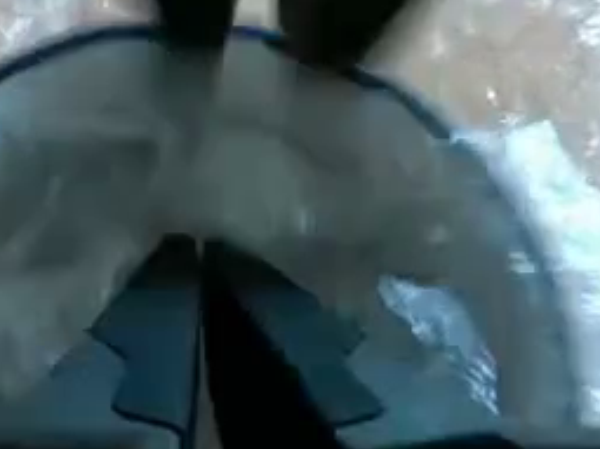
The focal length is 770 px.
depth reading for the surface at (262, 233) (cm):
10.1
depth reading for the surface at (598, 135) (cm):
20.2
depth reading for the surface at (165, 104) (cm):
10.1
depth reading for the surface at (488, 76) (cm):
19.5
